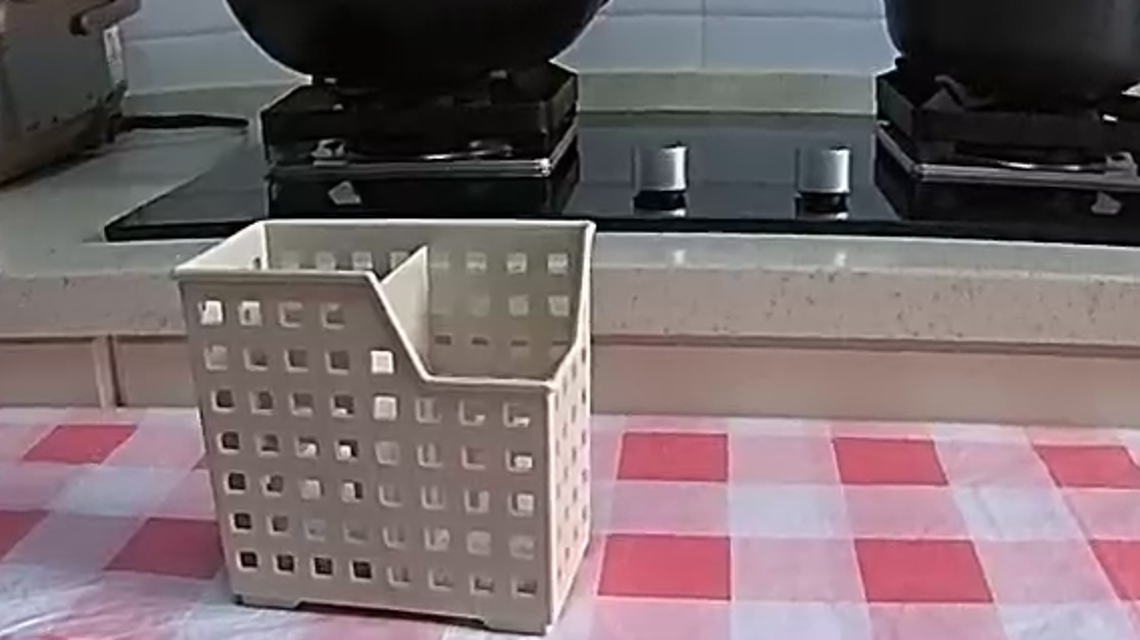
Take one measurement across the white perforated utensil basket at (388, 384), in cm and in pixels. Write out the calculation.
Real span ≈ 16.2 cm
Edges: (381, 611), (385, 224)
Apparent span = √((385 - 381)² + (611 - 224)²) = 387 px
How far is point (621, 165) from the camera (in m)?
0.872
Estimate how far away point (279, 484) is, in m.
0.493
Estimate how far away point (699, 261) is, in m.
0.646
